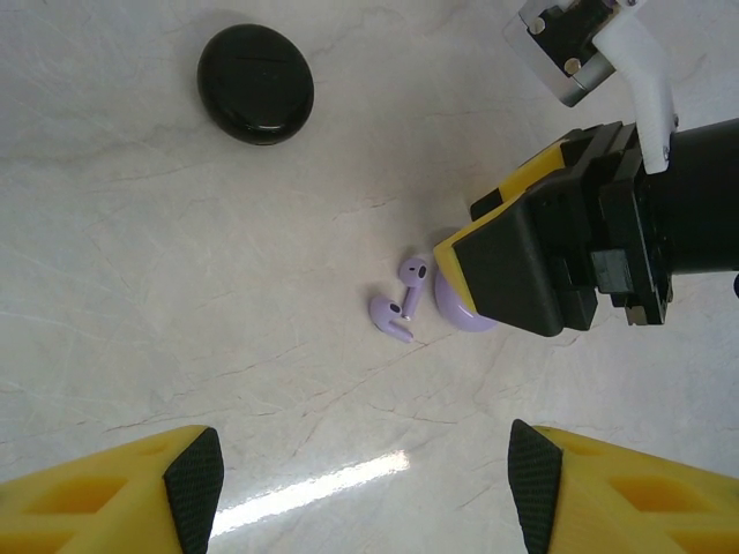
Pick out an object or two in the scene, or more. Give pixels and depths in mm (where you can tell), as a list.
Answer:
- case [462, 317]
- round black disc [255, 84]: 186 mm

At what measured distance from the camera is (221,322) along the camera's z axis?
0.197m

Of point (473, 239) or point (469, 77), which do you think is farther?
point (469, 77)

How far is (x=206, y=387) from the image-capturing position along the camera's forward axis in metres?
0.194

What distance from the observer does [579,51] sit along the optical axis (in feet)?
0.514

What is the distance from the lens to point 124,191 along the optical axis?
17.9 cm

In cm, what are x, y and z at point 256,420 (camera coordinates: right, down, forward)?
(-4.8, 6.4, 20.4)

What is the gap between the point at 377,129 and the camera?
236mm

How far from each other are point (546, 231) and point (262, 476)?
162 mm

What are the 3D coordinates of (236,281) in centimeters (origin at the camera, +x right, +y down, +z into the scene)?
(-5.6, 0.1, 20.1)

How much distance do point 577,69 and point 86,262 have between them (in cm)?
19.6

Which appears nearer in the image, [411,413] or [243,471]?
[243,471]

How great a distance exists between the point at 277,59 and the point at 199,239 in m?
0.083

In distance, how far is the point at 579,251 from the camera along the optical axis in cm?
17.2

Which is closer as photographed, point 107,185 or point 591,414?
point 107,185

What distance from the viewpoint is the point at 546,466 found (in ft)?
0.248

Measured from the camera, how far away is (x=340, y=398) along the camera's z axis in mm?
225

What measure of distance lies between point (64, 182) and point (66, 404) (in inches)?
3.30
